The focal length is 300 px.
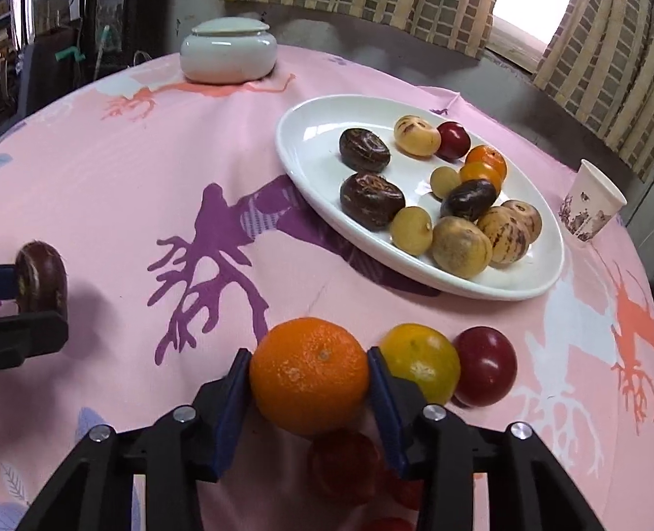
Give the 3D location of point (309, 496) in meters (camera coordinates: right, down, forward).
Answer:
(-0.006, 0.093, 0.096)

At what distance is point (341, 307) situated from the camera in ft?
0.508

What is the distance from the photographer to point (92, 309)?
0.124m

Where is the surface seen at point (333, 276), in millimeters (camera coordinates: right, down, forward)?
(4, 6, 166)

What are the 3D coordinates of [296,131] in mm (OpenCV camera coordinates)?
(-23, -108, 225)

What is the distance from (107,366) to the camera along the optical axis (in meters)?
0.110

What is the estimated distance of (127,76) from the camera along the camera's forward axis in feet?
1.039

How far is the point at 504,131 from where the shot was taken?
0.418 metres

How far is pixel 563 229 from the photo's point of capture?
10.38 inches

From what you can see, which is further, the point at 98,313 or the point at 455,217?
the point at 455,217

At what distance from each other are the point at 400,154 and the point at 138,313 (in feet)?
0.826

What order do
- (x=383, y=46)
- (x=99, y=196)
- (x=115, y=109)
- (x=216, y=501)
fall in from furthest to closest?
(x=383, y=46) → (x=115, y=109) → (x=99, y=196) → (x=216, y=501)

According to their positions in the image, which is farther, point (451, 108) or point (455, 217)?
point (451, 108)

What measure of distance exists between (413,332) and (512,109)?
0.952 metres

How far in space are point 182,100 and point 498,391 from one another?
0.386 metres

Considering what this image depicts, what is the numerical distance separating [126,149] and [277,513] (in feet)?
0.925

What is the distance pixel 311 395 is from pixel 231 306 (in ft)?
0.214

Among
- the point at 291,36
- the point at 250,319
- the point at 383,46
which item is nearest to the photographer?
the point at 250,319

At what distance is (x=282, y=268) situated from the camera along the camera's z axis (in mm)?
163

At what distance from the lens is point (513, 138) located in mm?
406

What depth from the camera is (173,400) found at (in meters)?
0.109

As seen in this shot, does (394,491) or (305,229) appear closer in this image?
(394,491)

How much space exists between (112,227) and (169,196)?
4.5 cm
